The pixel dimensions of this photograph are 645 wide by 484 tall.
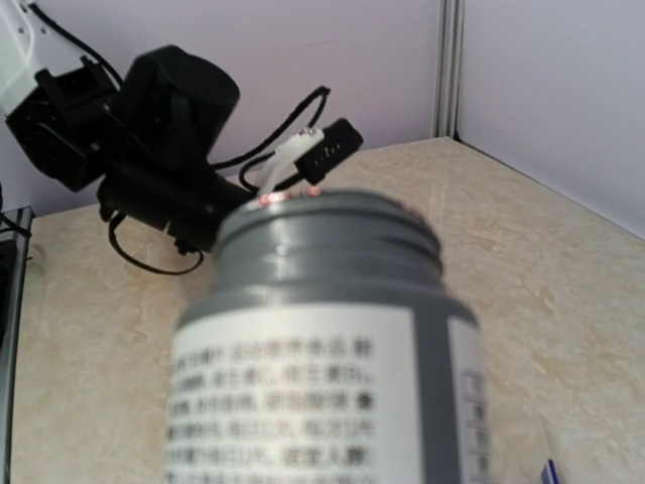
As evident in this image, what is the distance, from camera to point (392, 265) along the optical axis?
0.242 ft

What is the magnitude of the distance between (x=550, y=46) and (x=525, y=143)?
0.164 m

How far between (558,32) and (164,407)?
695 mm

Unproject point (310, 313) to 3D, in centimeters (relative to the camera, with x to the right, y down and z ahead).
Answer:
(-0.1, 0.9, 6.4)

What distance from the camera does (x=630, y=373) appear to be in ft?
1.288

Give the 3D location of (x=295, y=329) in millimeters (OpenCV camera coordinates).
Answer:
(-3, 11, 63)

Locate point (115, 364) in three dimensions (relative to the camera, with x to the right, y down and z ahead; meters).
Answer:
(-0.176, 0.106, 0.425)

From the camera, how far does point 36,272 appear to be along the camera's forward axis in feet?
1.822

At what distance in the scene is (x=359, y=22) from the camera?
0.807 m

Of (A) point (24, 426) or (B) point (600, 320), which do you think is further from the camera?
(B) point (600, 320)

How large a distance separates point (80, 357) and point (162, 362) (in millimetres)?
80

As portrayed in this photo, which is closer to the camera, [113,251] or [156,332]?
[156,332]

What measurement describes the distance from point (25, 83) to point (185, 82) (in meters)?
0.123

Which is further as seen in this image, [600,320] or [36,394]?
[600,320]

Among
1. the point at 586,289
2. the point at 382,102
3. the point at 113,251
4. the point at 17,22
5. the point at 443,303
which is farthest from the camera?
the point at 382,102

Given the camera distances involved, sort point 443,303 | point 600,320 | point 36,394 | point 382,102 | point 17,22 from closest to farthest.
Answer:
point 443,303 < point 17,22 < point 36,394 < point 600,320 < point 382,102

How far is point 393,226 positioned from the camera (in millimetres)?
78

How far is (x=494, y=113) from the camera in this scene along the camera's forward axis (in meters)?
0.848

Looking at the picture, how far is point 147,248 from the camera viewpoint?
0.597m

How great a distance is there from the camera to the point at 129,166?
0.340 m

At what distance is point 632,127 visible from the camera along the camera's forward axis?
597 millimetres

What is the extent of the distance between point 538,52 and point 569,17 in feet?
0.267

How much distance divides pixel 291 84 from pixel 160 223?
0.514m
